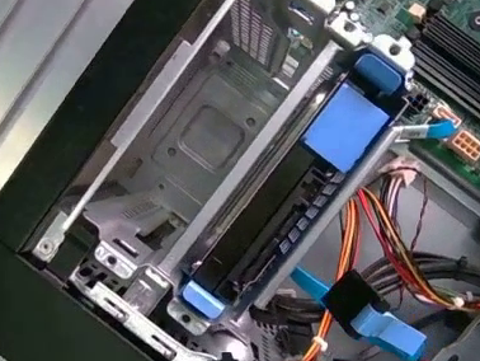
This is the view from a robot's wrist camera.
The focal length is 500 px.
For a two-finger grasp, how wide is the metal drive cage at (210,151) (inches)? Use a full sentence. A grasp on the metal drive cage at (210,151) requires a jaw opening of about 3.4 in.
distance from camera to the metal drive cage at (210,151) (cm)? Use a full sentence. From where the picture was taken, the metal drive cage at (210,151) is about 34.9 cm away.
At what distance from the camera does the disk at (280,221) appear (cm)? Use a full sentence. In this image, the depth of the disk at (280,221) is roughly 19.5 cm.
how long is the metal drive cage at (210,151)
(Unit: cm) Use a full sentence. The length of the metal drive cage at (210,151) is about 14.0 cm.
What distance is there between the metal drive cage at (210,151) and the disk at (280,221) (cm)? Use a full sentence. The Euclidean distance from the metal drive cage at (210,151) to the disk at (280,221) measures 16.1 cm.
